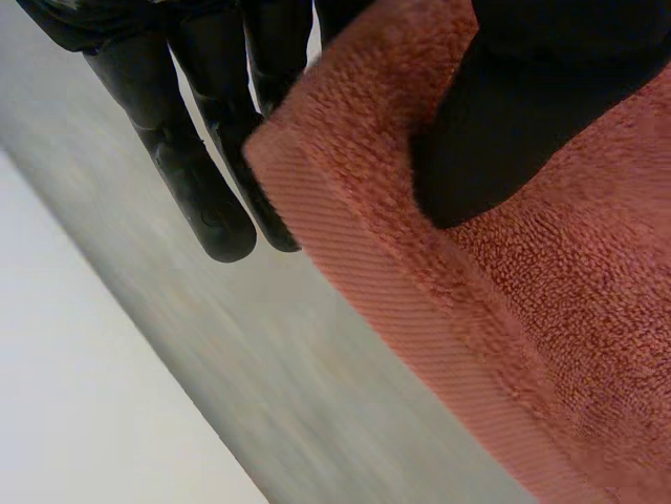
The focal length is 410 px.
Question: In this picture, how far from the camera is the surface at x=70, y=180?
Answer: 63.3 cm.

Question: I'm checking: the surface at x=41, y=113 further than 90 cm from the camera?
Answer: No.

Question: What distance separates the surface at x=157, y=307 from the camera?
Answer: 58.2 cm.

